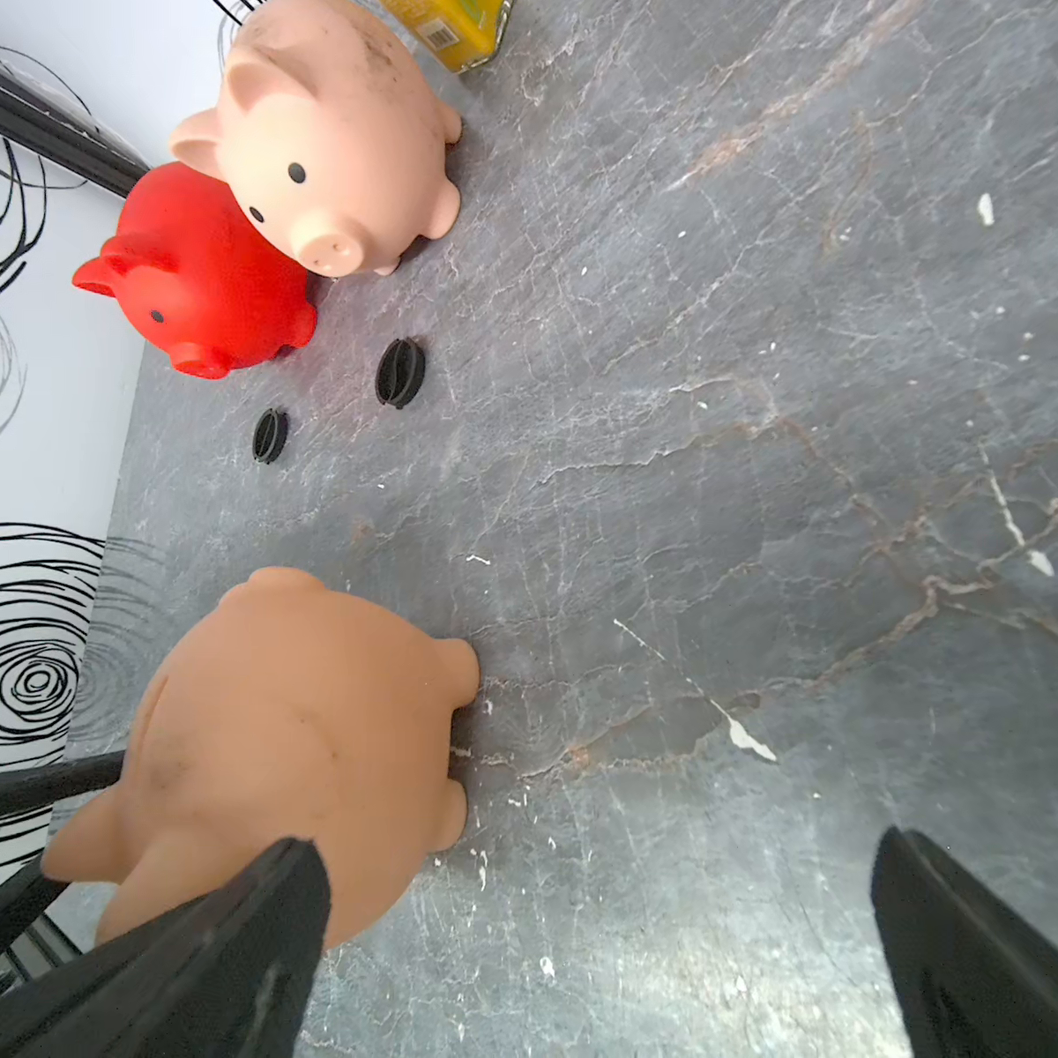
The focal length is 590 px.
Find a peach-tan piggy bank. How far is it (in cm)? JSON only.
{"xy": [289, 736], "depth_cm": 17.7}
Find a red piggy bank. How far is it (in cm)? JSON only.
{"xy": [206, 288], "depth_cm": 34.1}
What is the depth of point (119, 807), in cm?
18.3
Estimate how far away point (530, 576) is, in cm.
23.7
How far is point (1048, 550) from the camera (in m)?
0.138
